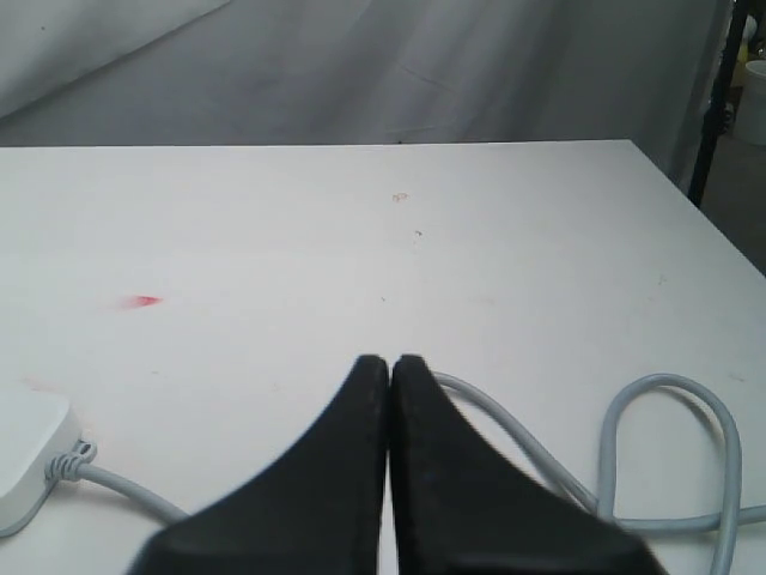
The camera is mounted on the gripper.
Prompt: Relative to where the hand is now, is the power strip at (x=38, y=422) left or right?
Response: left

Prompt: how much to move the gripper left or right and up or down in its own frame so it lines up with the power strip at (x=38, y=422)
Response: left: 17.2 cm, down: 10.5 cm

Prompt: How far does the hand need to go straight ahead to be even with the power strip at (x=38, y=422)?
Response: about 15.3 cm

